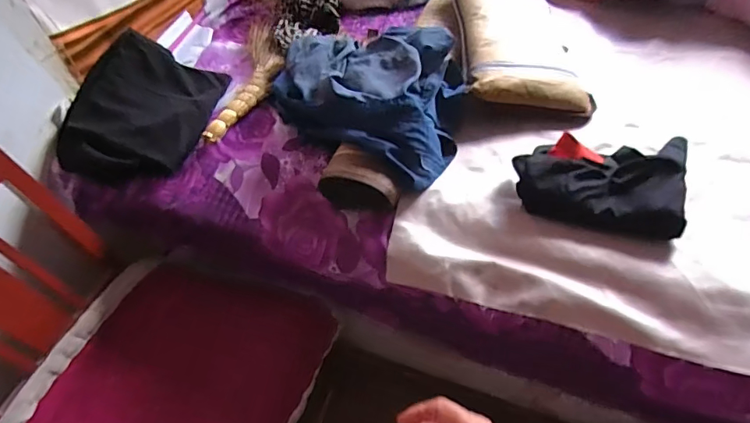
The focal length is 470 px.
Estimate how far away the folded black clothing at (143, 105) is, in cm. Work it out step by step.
Opposite edges: (160, 44), (92, 179)
Physical size ≈ 30.5 cm
Size in pixels = √((160 − 92)² + (179 − 44)²) = 151 px
Distance = focal length × physical size ÷ size in pixels = 470 × 30.5 ÷ 151 = 94.9 cm
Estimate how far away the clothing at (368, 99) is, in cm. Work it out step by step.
Opposite edges: (271, 88), (465, 88)
Physical size ≈ 36.2 cm
Size in pixels = 465 − 271 = 194 px
Distance = focal length × physical size ÷ size in pixels = 470 × 36.2 ÷ 194 = 87.7 cm
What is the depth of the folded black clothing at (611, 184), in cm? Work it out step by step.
Opposite edges: (517, 195), (686, 182)
Physical size ≈ 27.0 cm
Size in pixels = √((686 − 517)² + (195 − 182)²) = 169 px
Distance = focal length × physical size ÷ size in pixels = 470 × 27.0 ÷ 169 = 75.1 cm
